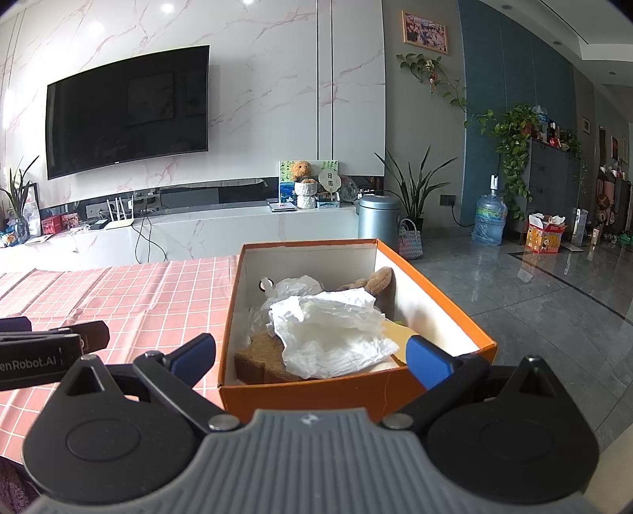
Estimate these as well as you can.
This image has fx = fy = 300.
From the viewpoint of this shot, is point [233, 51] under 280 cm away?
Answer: Yes.
